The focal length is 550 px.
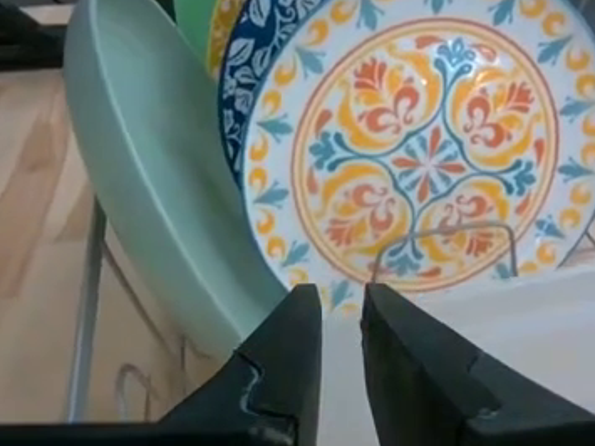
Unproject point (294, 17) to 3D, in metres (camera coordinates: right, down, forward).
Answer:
(-0.002, -0.110, 0.291)

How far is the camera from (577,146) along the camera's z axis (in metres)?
0.291

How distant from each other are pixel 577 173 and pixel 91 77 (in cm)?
25.2

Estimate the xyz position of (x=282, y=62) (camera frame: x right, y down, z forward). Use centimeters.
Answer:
(-0.7, -7.5, 25.5)

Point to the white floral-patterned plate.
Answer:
[423,131]

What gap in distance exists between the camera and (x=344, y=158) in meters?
0.282

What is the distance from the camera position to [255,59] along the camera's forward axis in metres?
0.293

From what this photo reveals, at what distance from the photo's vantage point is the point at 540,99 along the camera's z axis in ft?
0.931

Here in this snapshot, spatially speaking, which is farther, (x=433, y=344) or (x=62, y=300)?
(x=62, y=300)

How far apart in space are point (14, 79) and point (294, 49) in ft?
1.474

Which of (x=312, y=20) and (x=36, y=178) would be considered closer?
(x=312, y=20)

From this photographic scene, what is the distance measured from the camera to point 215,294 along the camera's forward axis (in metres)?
0.160

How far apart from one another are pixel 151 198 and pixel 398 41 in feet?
0.536

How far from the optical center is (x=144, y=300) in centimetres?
34.9

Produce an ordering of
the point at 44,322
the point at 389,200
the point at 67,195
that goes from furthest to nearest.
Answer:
the point at 67,195, the point at 44,322, the point at 389,200

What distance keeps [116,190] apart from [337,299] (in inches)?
6.52

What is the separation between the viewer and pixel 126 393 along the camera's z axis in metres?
0.302

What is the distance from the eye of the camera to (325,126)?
10.80 inches
